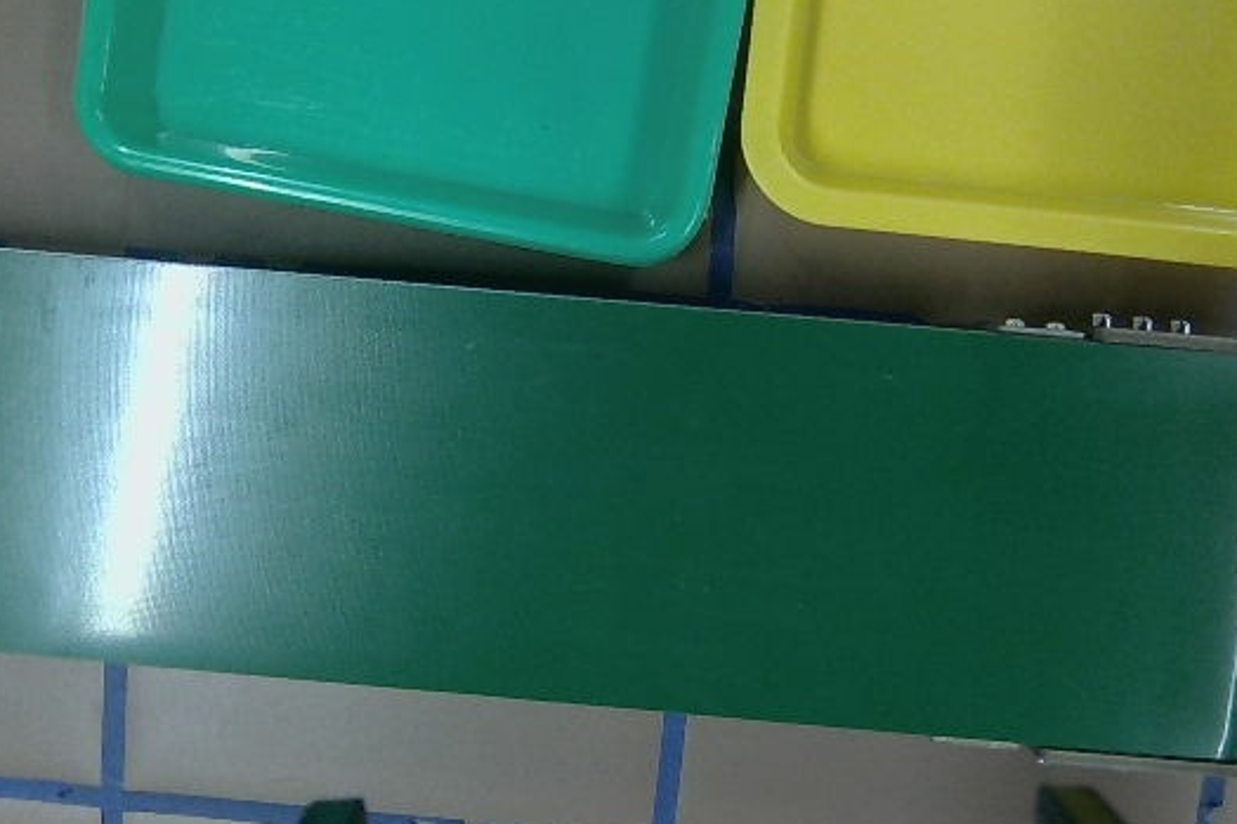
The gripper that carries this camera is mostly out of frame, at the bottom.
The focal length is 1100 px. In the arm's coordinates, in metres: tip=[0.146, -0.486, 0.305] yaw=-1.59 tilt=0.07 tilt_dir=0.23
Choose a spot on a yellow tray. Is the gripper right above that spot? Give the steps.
Yellow tray: at (1098, 55)
Where the gripper would land: (660, 550)
Offset right in the picture: about 0.180 m
Offset up in the picture: about 0.187 m
Picture right, in the arm's axes = (cos(yaw), sin(yaw)) = (cos(-1.59), sin(-1.59)) = (-0.019, -1.000)
Picture up, in the arm's axes = (-sin(yaw), cos(yaw)) = (1.000, -0.019)
Move = offset right * picture right + offset up * picture up = 0.180 * (-0.019, -1.000) + 0.187 * (1.000, -0.019) = (0.184, -0.184) m
New position = tip + move = (0.146, -0.486) + (0.184, -0.184) = (0.330, -0.670) m
Distance to move = sqrt(0.184^2 + (-0.184)^2) = 0.260 m
Lined up (within 0.02 m)? 0.260 >= 0.02, so no
